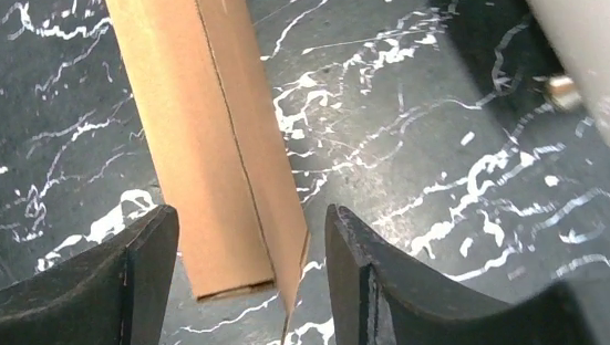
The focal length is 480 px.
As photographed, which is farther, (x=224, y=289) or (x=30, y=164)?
(x=30, y=164)

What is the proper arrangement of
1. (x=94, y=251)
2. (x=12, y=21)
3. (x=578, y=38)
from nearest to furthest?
(x=94, y=251) < (x=578, y=38) < (x=12, y=21)

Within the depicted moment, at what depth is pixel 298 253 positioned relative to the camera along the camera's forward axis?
0.255 metres

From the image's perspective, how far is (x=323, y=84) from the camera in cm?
30.8

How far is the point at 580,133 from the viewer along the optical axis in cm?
31.3

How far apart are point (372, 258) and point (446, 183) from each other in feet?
0.748

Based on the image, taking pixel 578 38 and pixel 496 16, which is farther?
pixel 496 16

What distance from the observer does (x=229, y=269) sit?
22.1 centimetres

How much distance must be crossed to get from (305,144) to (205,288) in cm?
12.3

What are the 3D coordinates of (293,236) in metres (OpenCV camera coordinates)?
(-0.006, 0.034, 0.258)

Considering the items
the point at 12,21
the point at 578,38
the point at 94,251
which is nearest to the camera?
the point at 94,251

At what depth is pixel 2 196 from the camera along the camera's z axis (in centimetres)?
30.9

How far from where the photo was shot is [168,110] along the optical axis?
216mm

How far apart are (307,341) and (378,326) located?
0.826 ft

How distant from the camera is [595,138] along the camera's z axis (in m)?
0.313

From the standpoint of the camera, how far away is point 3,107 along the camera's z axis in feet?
1.000

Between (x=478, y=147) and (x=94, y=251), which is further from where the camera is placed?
(x=478, y=147)

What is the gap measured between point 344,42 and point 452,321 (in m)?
0.275

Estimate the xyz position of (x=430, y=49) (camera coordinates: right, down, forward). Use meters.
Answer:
(0.079, -0.078, 0.308)

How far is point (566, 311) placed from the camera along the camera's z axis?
0.122 ft

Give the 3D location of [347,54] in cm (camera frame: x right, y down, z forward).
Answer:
(2.6, -7.5, 30.7)

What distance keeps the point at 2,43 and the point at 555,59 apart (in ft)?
1.176

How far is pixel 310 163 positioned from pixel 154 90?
0.124 m
